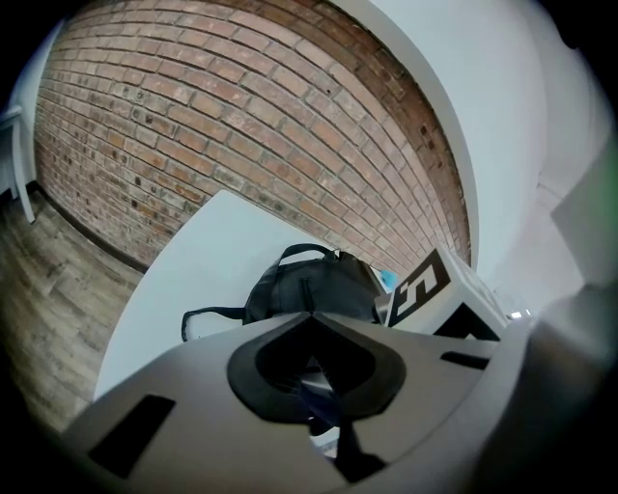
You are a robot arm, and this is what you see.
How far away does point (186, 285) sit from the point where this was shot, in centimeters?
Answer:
18.6
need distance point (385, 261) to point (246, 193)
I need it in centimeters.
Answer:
82.1
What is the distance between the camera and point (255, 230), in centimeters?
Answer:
40.3
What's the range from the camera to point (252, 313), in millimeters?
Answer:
195
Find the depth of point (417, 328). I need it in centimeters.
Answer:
5.5
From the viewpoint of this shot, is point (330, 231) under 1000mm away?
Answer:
yes
